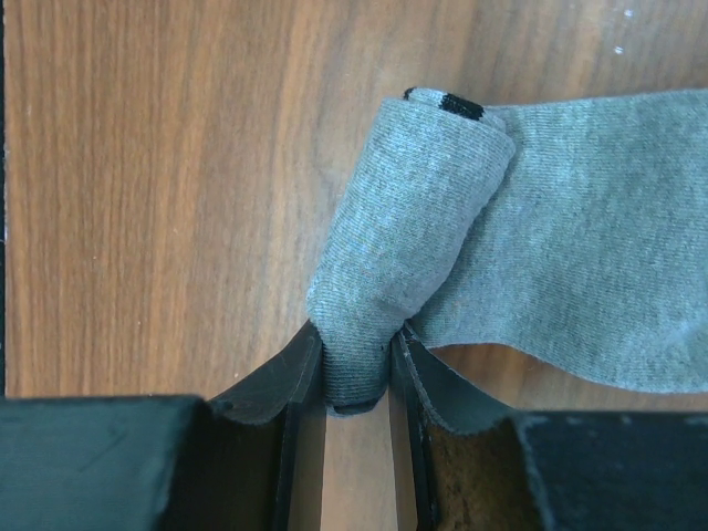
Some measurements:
Q1. Work out whether pixel x=95, y=278 or pixel x=600, y=489 is the more distant one.
A1. pixel x=95, y=278

Q2. How far is pixel x=337, y=96 away from pixel x=95, y=278 (cm)? A rough figure will do.
A2. 14

Q3. Of pixel x=377, y=122 and pixel x=337, y=96, which has the smaller depth?
A3. pixel x=377, y=122

